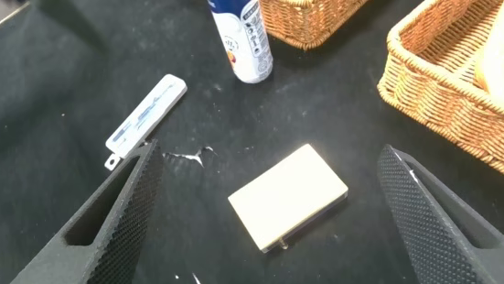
Input: how long is the thing, the yellow card box located at <291, 193>
[centimetres] No need to be exact.
Output: 10
Input: How wide does the hand have to open to take the yellow card box located at <291, 193>, in centimetres? No need to be exact.
Output: 6
